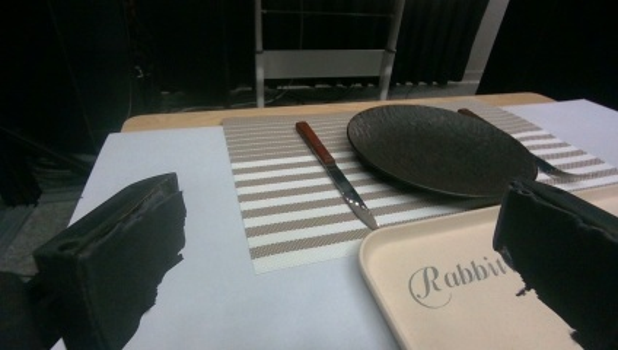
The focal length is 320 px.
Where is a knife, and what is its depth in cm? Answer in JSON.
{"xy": [350, 196], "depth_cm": 30.5}
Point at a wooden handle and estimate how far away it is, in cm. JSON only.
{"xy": [303, 129], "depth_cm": 40.1}
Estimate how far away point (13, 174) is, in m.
1.115
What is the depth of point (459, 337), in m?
0.195
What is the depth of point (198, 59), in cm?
164.8
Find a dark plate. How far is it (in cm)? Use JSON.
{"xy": [435, 148], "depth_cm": 38.2}
